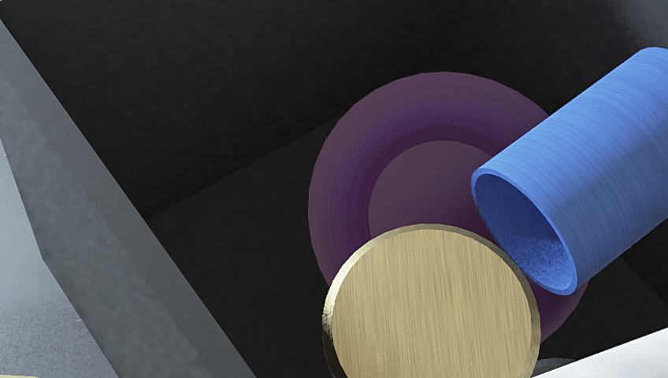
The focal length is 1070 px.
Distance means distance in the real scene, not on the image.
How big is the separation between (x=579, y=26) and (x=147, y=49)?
0.757 feet

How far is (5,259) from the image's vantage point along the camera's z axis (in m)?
0.63

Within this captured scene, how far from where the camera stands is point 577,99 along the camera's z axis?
485 mm

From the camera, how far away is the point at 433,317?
0.41m

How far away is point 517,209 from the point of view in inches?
20.17

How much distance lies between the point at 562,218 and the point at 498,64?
0.764 ft

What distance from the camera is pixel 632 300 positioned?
0.63 m

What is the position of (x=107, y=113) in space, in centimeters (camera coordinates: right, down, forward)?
(-11.6, -3.9, 54.7)

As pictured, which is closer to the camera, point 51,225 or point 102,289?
point 102,289

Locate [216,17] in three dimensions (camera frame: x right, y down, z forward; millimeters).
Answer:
(-60, -87, 543)

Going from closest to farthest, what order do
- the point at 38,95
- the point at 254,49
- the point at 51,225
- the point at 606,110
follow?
the point at 38,95 < the point at 606,110 < the point at 51,225 < the point at 254,49

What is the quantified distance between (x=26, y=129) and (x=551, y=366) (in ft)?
0.80

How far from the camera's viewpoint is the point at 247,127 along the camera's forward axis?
0.64 metres

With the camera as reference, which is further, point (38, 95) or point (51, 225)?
point (51, 225)

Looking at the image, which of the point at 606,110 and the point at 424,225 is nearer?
the point at 424,225

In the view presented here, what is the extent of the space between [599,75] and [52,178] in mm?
301

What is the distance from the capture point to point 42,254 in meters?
0.62

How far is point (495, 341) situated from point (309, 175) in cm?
28.1

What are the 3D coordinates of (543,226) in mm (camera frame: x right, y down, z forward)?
(101, 18, 513)

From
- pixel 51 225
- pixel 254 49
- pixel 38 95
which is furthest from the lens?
pixel 254 49

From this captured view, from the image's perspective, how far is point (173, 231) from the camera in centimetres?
64.1

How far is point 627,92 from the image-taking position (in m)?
0.47

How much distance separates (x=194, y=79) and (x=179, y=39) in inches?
1.45
